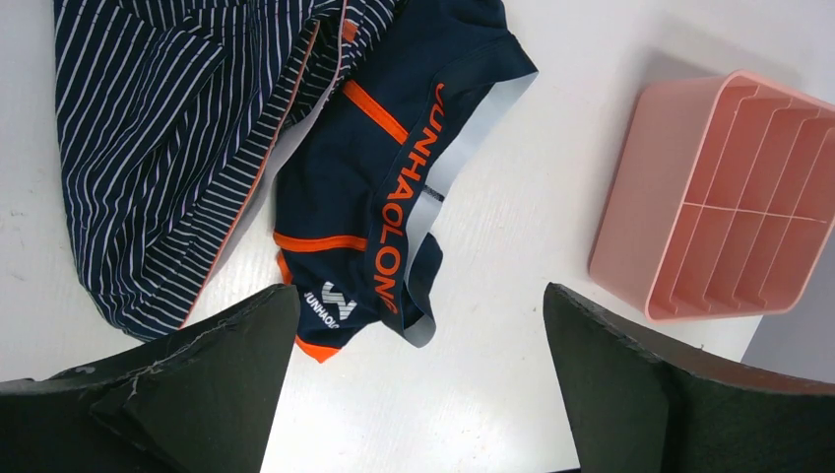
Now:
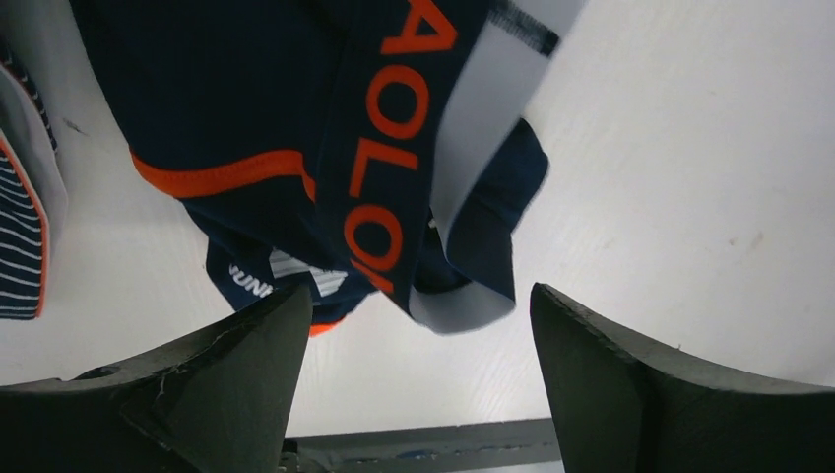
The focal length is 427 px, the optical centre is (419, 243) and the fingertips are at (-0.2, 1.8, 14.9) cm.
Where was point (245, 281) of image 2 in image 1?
[312, 301]
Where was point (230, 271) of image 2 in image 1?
[305, 295]
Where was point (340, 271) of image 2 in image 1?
[354, 302]
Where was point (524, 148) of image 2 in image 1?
[432, 244]
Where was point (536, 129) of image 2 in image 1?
[436, 238]
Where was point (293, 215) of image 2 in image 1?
[346, 261]
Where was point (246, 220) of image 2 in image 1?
[320, 266]
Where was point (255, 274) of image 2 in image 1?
[317, 297]
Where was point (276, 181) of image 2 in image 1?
[338, 249]
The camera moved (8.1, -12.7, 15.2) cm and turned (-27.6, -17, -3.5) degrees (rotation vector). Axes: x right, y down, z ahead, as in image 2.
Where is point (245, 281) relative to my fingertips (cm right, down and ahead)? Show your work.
In image 1: (312, 301)
Lens distortion: small
Corrected for the turn = (312, 301) rotated by (27.6, 17, 3.5) degrees = (444, 86)
Parallax in x = 444 - 245 = 199 px
Pixels from centre = 444 - 419 = 25 px
Depth = (focal length * move right - pixels from centre * move ahead) / parallax = (427 * 8.1 - 25 * 15.2) / 199 = (3458.7 - 380) / 199 = 3078.7 / 199 = 15.5 cm
Right of the camera = (x - centre x) * depth / focal length = (245 - 419) * 15.5 / 427 = -6.3 cm
Down from the camera = (y - centre y) * depth / focal length = (281 - 243) * 15.5 / 427 = 1.4 cm
From the fingertips = (right, down, depth) - fingertips = (-6.3, 1.4, 15.5) - (-0.2, 1.8, 14.9) = (-6.1, -0.4, 0.6) cm
Between the fingers? no
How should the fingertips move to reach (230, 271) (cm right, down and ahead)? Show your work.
In image 1: (305, 295)
Lens distortion: small
Corrected for the turn = (305, 295) rotated by (27.6, 17, 3.5) degrees = (437, 79)
Parallax in x = 437 - 230 = 207 px
Pixels from centre = 437 - 419 = 18 px
Depth = (focal length * move right - pixels from centre * move ahead) / parallax = (427 * 8.1 - 18 * 15.2) / 207 = (3458.7 - 273.6) / 207 = 3185.1 / 207 = 15.4 cm
Right of the camera = (x - centre x) * depth / focal length = (230 - 419) * 15.4 / 427 = -6.8 cm
Down from the camera = (y - centre y) * depth / focal length = (271 - 243) * 15.4 / 427 = 1.0 cm
From the fingertips = (right, down, depth) - fingertips = (-6.8, 1.0, 15.4) - (-0.2, 1.8, 14.9) = (-6.6, -0.8, 0.5) cm
Between the fingers? no
